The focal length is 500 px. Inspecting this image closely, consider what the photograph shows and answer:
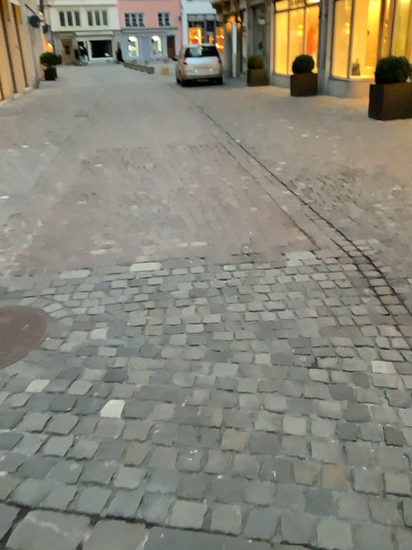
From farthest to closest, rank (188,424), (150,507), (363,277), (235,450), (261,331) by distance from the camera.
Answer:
1. (363,277)
2. (261,331)
3. (188,424)
4. (235,450)
5. (150,507)

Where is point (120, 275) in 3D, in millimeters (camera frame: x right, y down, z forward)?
(-569, 1, 3332)

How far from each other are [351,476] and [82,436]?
0.97m

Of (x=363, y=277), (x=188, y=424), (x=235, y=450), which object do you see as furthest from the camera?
(x=363, y=277)

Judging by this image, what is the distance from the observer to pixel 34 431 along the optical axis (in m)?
1.93

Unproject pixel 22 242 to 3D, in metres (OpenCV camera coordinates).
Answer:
(-1.50, -0.27, 4.14)

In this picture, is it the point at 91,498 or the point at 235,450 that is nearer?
the point at 91,498

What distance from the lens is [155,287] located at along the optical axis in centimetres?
313

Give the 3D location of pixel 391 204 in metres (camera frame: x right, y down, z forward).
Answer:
(1.67, -0.64, 4.49)

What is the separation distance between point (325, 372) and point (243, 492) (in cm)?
78

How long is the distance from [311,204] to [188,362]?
276 centimetres

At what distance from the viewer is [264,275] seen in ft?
10.6

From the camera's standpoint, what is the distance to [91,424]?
1.95m

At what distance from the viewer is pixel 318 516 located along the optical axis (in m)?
1.51

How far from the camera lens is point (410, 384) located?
6.99ft

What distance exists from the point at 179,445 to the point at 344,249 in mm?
2288

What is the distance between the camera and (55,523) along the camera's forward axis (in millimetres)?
1529

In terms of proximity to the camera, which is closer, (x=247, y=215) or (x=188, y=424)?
(x=188, y=424)

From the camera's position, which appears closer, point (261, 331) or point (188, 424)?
point (188, 424)

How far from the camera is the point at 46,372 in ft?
7.59

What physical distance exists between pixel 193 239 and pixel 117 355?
1699mm

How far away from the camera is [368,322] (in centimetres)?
264

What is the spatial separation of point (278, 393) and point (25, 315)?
1.55 metres
